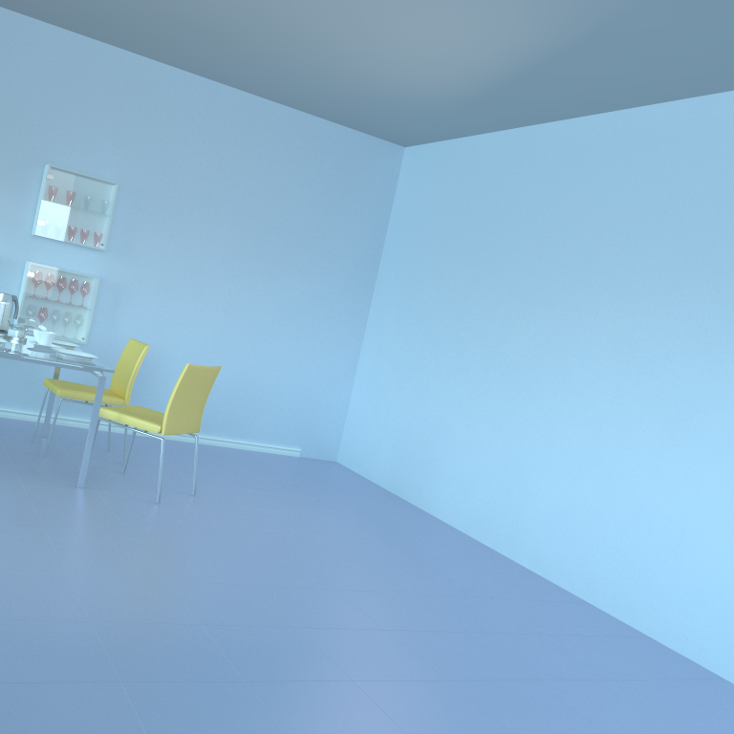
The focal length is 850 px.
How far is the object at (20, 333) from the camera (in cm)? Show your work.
Endpoints: (2, 336), (33, 337)
Actual size: about 16.7 cm
Size in the image = sqrt((33 - 2)^2 + (337 - 336)^2) = 31 px
Depth = focal length * actual size / size in the image = 850 * 16.7 / 31 = 457.9 cm
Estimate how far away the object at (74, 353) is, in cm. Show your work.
Endpoints: (51, 348), (97, 356)
Actual size: about 24.1 cm
Size in the image = sqrt((97 - 51)^2 + (356 - 348)^2) = 47 px
Depth = focal length * actual size / size in the image = 850 * 24.1 / 47 = 435.9 cm
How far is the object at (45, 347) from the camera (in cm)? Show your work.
Endpoints: (25, 345), (65, 347)
Actual size: about 21.3 cm
Size in the image = sqrt((65 - 25)^2 + (347 - 345)^2) = 40 px
Depth = focal length * actual size / size in the image = 850 * 21.3 / 40 = 452.6 cm
